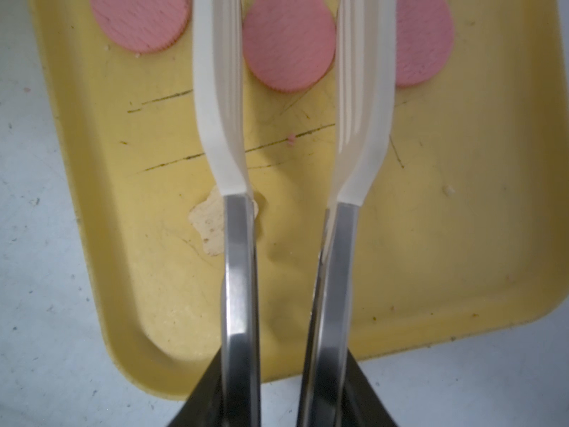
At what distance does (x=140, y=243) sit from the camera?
113 mm

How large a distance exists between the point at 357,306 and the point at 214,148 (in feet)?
0.31

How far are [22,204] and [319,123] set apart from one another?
145mm

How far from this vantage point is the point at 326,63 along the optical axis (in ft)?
0.36

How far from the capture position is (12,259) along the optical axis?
0.11 meters

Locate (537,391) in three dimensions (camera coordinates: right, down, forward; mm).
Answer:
(132, 86, 125)

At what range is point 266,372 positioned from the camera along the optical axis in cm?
11.0

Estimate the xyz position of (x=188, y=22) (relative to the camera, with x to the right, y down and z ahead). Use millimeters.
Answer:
(-43, -80, 108)

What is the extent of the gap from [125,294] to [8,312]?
0.06 metres

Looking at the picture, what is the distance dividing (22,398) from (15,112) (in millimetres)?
129

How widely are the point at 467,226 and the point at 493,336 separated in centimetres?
5.6

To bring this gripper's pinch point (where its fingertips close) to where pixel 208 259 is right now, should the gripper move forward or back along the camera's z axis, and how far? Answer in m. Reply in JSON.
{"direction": "forward", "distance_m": 0.018}

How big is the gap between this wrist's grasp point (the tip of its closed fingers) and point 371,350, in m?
0.04

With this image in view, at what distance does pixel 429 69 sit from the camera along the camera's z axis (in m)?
0.11

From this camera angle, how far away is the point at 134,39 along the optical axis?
0.10 m

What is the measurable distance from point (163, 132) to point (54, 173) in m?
0.06

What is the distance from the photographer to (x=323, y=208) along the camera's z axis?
0.373 ft

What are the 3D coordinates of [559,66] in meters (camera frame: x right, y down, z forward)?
(0.125, -0.062, 0.109)

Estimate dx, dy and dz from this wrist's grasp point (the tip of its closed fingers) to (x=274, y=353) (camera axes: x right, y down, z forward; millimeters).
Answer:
(-5, 12, 20)

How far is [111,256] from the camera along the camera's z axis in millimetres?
109

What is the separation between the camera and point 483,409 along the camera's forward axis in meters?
0.12

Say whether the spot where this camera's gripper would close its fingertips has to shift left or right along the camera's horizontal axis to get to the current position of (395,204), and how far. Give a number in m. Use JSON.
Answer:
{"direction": "right", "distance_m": 0.053}
